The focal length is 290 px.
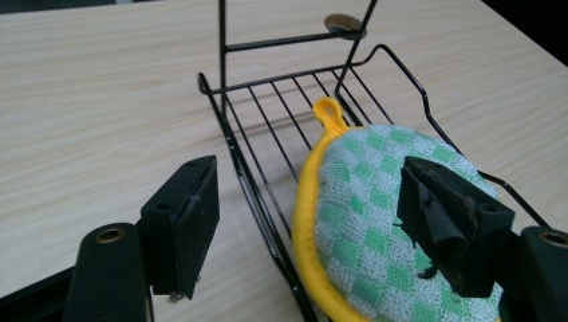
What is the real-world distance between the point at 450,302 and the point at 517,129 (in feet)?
0.808

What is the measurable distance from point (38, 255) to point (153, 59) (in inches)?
6.65

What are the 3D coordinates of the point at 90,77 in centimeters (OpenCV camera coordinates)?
(-15.4, -6.7, 23.0)

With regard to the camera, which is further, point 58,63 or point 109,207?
point 58,63

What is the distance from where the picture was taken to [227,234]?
181 mm

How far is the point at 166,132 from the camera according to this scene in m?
0.214

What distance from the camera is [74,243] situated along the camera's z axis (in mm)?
165

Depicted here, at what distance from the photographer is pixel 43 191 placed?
177mm

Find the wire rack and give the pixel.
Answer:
(264, 207)

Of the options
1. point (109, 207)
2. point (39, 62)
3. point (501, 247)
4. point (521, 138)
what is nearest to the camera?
point (501, 247)

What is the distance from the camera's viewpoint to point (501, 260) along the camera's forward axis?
0.221ft

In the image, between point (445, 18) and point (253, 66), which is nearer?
point (253, 66)

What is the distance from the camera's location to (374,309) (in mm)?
114

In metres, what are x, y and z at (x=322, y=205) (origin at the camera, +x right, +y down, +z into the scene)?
(0.018, 0.021, 0.134)

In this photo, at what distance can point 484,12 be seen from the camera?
0.401m

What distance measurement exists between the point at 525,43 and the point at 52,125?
52.1cm

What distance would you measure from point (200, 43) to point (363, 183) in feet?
0.701

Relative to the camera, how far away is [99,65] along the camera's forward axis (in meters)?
0.238

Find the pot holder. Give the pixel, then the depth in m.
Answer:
[374,222], 0.127 m
